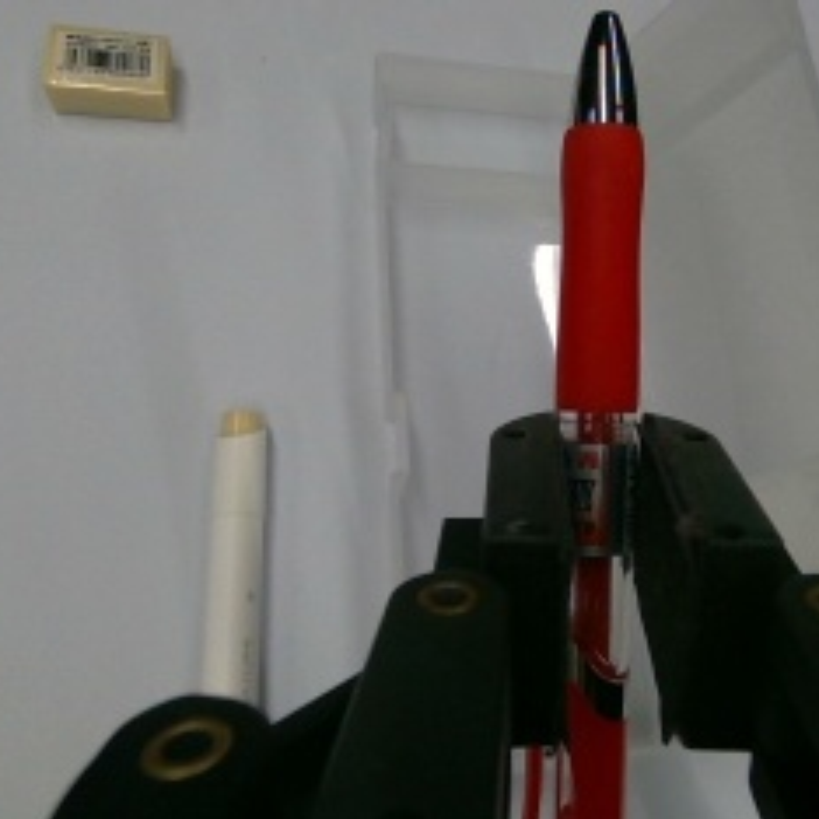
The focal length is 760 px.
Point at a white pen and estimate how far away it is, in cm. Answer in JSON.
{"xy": [239, 467], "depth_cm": 19.3}
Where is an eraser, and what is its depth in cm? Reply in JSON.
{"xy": [106, 68], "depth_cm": 21.9}
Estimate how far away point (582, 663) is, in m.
0.087
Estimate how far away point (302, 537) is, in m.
0.201
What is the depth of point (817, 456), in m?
0.176
